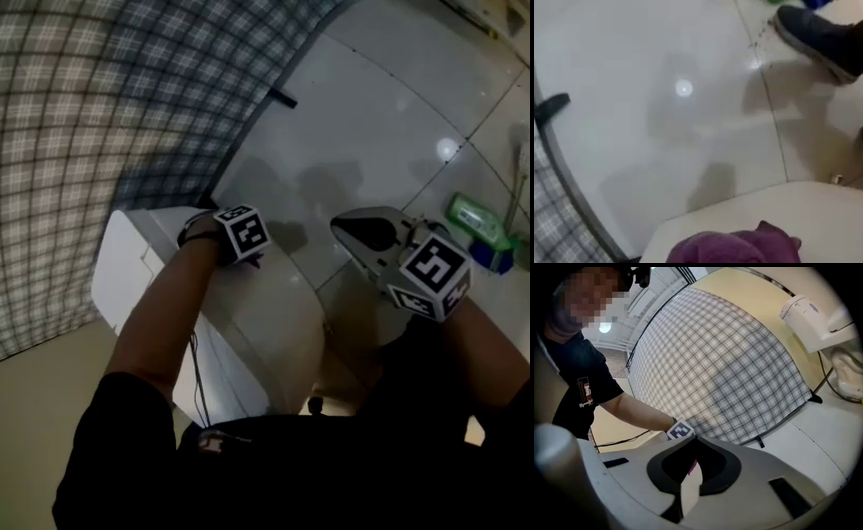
Is the point at (x=677, y=149) in excess of 0.2 m from the lens? (Y/N)
Y.

Compute the depth of the point at (x=841, y=123) in camera coordinates. Roughly is fine.
0.40 m.

is the point at (x=728, y=91) closer than 0.2 m to the camera
(Y/N)
N.

the camera and the point at (x=743, y=163) more than 0.2 m apart? (Y/N)
Y.

